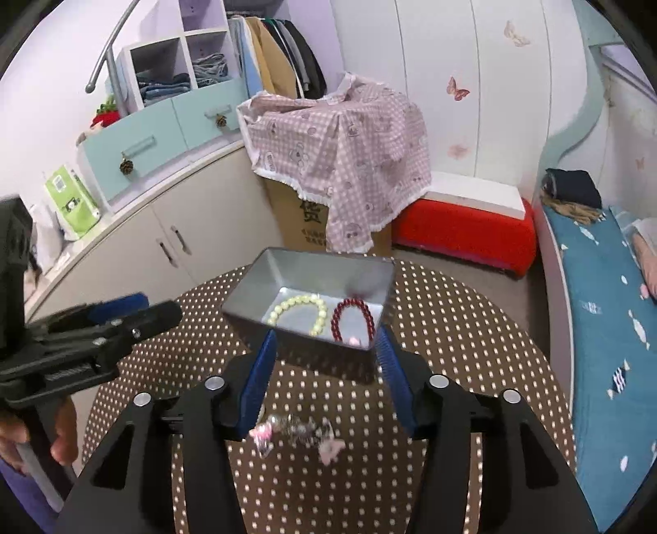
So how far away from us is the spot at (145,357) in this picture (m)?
approx. 0.270 metres

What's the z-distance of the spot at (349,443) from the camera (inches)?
approx. 6.9 inches

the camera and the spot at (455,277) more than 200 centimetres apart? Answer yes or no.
no

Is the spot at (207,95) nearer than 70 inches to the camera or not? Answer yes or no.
yes

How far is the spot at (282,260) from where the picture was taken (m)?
approx. 0.281 metres

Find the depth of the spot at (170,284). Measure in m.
approx. 0.796 metres

